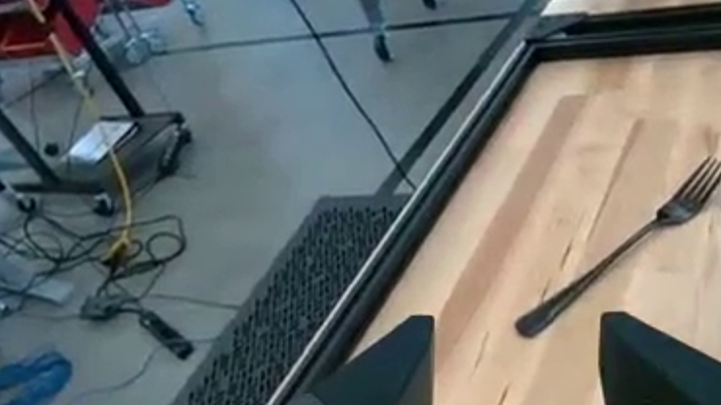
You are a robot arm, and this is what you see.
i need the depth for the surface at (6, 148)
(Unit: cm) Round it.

344 centimeters.

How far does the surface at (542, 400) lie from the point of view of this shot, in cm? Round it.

37 centimeters.

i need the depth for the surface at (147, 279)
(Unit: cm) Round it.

226 centimeters.

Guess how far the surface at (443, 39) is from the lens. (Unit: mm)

2968 millimeters.

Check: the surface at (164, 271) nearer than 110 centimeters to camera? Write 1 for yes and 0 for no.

0

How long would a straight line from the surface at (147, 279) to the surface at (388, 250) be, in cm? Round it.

189 centimeters.

